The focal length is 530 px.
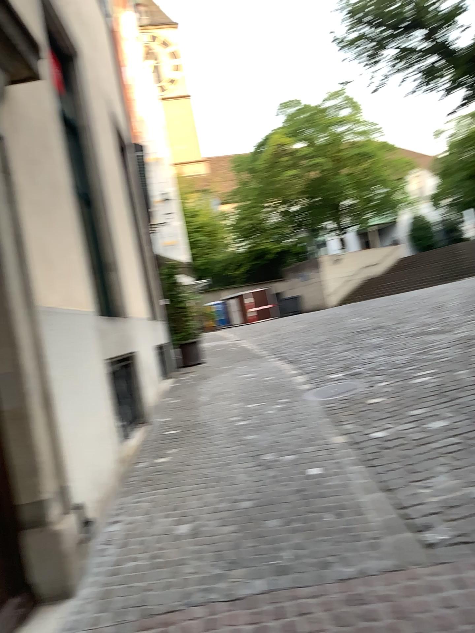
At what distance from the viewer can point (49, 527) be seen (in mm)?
2725

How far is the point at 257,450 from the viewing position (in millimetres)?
4469

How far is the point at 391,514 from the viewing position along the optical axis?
9.63 ft

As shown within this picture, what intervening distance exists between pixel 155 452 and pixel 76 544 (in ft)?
7.17

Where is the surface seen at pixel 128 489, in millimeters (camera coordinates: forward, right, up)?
(4117, -854, -1362)

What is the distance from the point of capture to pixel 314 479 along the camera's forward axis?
11.9 feet

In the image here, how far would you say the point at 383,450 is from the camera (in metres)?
3.93

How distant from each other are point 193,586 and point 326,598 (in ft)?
2.24

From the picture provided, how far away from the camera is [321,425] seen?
15.9 ft

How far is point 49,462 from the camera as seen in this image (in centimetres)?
284

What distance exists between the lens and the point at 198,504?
3.57m

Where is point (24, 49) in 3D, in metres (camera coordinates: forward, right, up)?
(3.08, -1.24, 1.55)

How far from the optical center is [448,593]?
219 centimetres

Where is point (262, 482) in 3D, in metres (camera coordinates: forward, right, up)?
(3.75, 0.17, -1.19)

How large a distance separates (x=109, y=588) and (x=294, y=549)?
979mm
